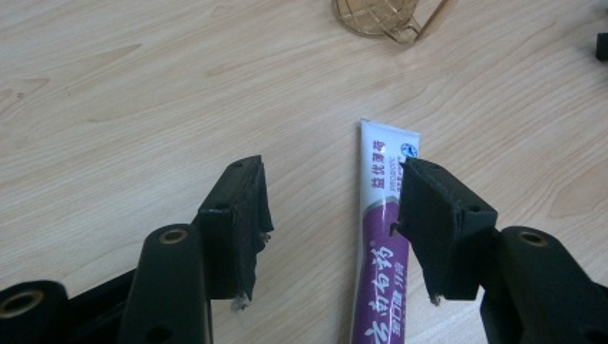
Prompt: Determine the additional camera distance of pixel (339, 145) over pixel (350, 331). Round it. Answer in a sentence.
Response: That's about 0.05 meters.

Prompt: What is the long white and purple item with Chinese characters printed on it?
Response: A tube, likely toothpaste

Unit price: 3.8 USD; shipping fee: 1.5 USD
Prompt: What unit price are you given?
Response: 3.8 USD

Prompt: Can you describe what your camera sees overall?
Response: Your two black gripper fingers are open above a light wood-grain surface. A white and purple tube lies near the right finger, and part of a brownish, see-through object shows at the top edge. A small piece of something black is visible at the right edge.

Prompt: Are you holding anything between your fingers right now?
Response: No, your gripper is open and isn't holding anything.

